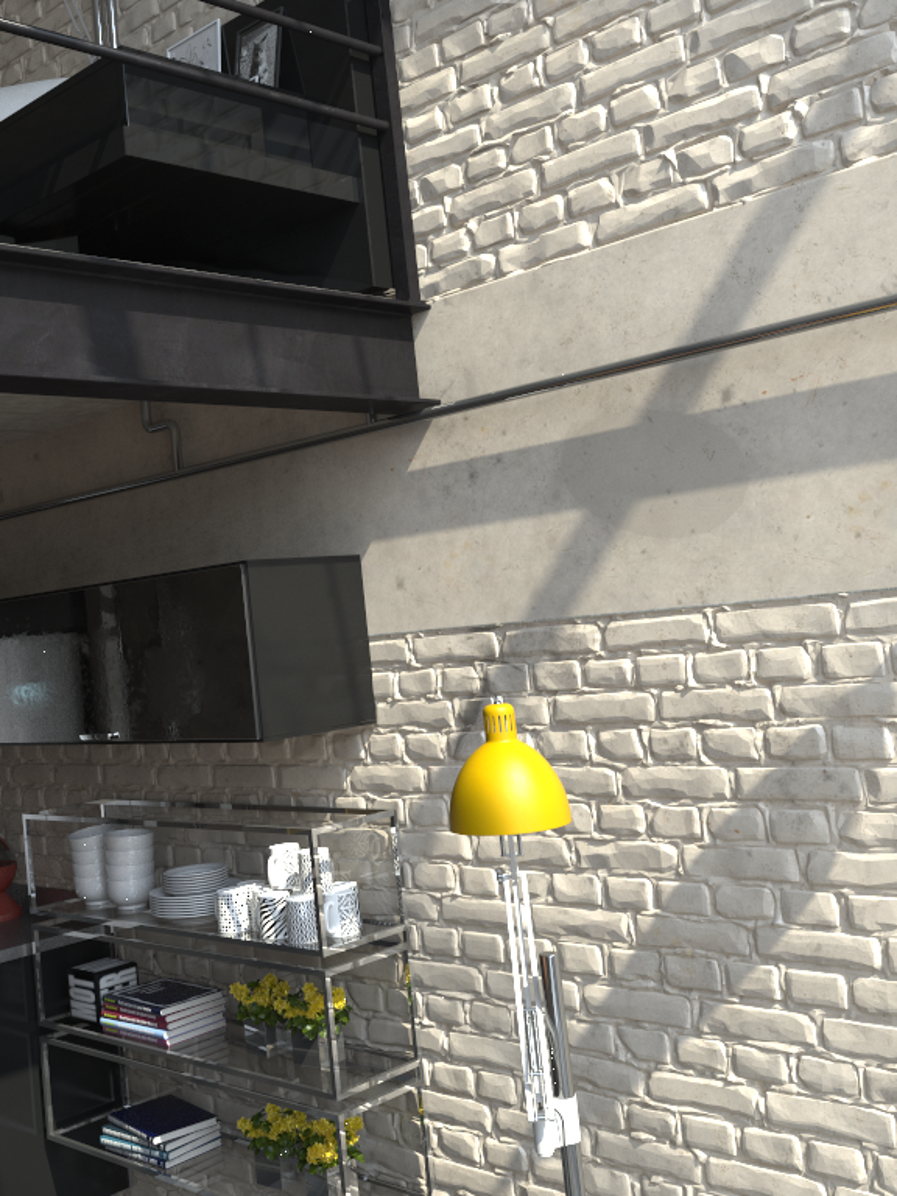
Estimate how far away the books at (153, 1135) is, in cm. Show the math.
Endpoints: (100, 1136), (221, 1136)
Actual size ≈ 33.4 cm
Size in pixels = 221 - 100 = 121 px
Focal length ≈ 1380 px
Distance = focal length * actual size / size in pixels = 1380 * 33.4 / 121 = 380.9 cm
